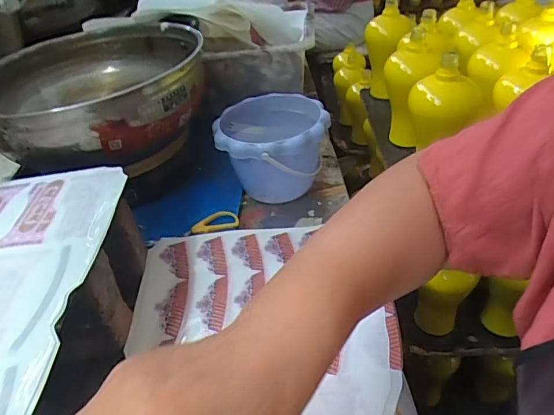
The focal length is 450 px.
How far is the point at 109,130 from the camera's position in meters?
0.532

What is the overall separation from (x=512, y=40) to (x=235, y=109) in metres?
0.485

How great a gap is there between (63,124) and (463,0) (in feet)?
2.950

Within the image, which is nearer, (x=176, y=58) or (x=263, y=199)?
(x=263, y=199)

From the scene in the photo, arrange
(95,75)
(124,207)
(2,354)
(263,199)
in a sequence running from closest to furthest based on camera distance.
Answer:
(2,354) < (124,207) < (263,199) < (95,75)

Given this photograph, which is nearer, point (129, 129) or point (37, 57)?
point (129, 129)

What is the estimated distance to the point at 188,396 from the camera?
17.9cm

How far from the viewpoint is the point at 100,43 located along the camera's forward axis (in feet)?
2.477

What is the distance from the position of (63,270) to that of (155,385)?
0.246 metres

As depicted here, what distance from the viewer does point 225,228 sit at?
60.1cm

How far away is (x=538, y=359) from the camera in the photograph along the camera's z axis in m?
0.266

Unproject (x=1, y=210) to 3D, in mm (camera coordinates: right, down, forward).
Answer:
(-292, 3, 474)

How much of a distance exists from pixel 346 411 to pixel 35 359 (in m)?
0.256

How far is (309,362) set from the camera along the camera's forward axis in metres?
0.222

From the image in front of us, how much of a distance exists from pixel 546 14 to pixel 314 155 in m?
0.598

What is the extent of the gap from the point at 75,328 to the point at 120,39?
51.5cm

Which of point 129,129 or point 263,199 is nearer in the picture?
point 129,129

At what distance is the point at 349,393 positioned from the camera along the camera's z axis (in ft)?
1.340

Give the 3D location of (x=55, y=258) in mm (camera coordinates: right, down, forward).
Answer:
(-197, 46, 399)

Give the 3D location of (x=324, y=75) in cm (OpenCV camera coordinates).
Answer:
(21.9, -61.2, 207.8)

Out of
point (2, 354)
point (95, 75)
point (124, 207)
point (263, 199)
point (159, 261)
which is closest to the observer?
point (2, 354)

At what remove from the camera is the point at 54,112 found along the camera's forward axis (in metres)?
0.505

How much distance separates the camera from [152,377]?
185mm
